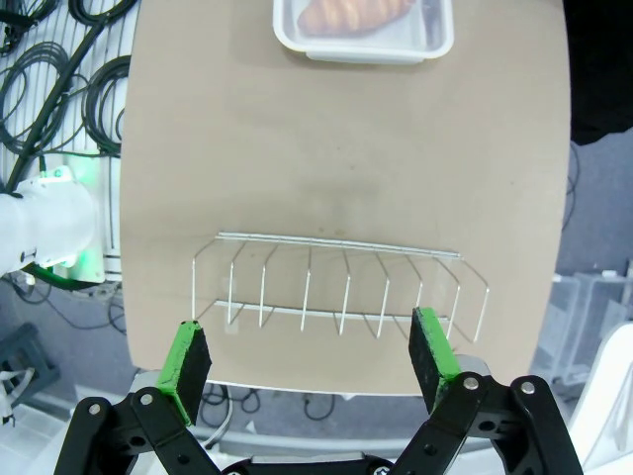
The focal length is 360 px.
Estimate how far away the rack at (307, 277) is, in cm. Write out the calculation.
Actual size: about 11.6 cm
Edge pixels: (336, 332), (343, 241)
Apparent size = sqrt((343 - 336)^2 + (332 - 241)^2) = 91 px
Distance = focal length * actual size / apparent size = 360 * 11.6 / 91 = 45.9 cm
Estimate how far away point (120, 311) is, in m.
1.463
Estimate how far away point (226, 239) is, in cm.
42.8
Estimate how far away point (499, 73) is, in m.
0.380
